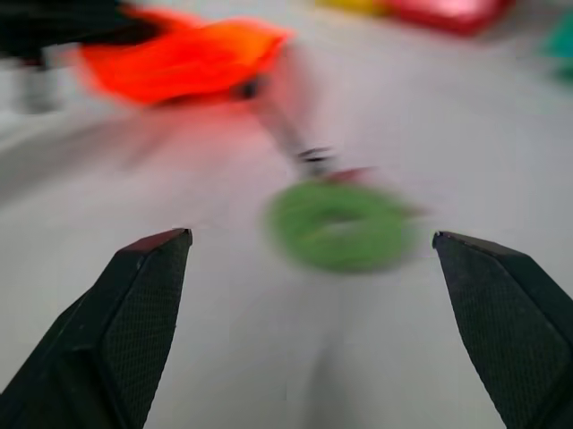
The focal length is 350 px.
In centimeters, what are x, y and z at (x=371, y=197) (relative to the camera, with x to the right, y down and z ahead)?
(5.5, -1.0, 21.5)

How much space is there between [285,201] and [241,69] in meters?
0.14

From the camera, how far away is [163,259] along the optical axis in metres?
0.08

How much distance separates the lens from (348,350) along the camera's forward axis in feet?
0.48

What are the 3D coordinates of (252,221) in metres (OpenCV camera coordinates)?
(-0.016, 0.004, 0.209)

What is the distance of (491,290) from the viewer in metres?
0.07

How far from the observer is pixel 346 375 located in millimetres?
140

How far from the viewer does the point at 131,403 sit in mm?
64

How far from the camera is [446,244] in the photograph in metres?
0.10

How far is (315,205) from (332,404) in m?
0.11

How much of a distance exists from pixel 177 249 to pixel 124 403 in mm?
37

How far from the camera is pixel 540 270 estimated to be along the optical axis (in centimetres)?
6.8

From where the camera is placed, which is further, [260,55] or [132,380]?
[260,55]

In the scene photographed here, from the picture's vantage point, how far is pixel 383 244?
0.622 ft

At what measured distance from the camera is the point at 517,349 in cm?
6.6

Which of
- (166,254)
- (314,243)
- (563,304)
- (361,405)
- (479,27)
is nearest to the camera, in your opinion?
(563,304)

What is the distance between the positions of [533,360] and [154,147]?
0.26 m

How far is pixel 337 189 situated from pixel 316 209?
0.071ft

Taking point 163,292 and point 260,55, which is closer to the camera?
point 163,292

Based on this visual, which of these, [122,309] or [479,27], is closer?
[122,309]

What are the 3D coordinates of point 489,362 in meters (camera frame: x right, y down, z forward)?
(0.045, 0.032, 0.075)

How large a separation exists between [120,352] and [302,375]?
0.10 metres

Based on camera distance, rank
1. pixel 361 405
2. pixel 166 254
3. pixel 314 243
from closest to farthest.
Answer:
pixel 166 254 < pixel 361 405 < pixel 314 243
